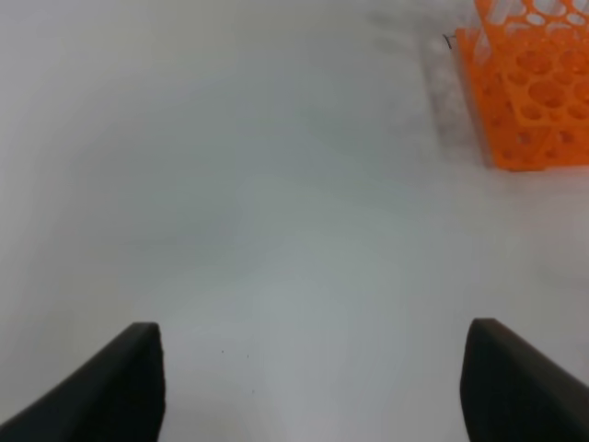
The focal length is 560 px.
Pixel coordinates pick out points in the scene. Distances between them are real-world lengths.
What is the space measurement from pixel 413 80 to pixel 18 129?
33.5 cm

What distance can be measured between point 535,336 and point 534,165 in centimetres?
14.1

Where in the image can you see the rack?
[534,92]

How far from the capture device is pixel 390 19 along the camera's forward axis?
542 millimetres

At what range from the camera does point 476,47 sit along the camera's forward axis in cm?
47.3

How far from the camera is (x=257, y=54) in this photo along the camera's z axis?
1.672 feet

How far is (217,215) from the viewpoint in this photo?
416 mm

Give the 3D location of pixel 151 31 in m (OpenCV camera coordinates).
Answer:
(-0.137, -0.178, 0.522)

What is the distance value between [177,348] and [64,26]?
340 mm

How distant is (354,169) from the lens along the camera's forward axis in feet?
1.45

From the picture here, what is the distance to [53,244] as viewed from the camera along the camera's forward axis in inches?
15.70

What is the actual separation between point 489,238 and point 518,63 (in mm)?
135

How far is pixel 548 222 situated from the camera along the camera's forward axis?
16.82 inches

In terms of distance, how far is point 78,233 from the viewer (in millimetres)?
404

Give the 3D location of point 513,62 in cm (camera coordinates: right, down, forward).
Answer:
(16.0, -12.2, 42.2)
